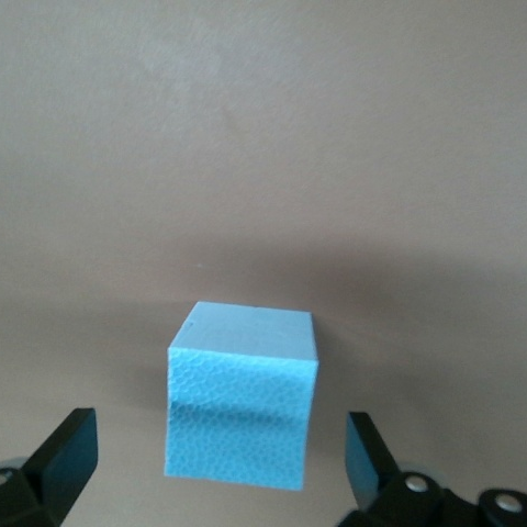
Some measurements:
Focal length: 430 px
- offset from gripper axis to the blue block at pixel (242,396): 0.7 centimetres right, then 1.0 centimetres up
